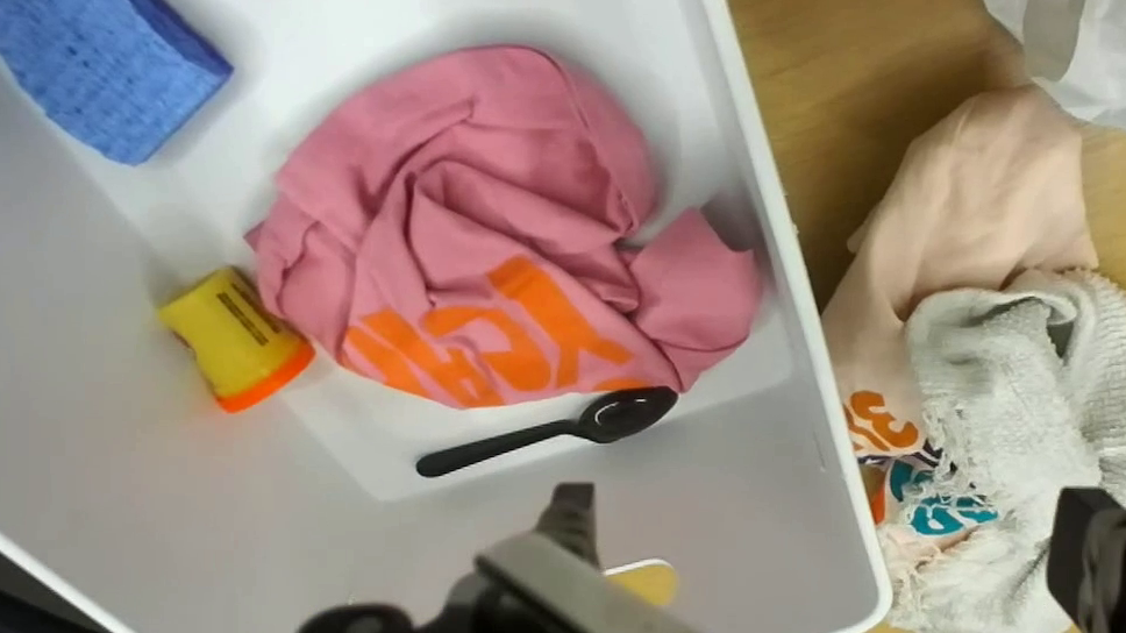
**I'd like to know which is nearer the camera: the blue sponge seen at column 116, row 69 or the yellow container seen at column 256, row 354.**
the blue sponge

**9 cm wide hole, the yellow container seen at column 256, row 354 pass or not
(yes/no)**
yes

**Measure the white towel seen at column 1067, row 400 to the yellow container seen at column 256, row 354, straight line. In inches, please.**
14.9 in

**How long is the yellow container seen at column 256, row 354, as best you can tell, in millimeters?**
58 mm

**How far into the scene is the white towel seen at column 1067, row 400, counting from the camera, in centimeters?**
40.1 cm

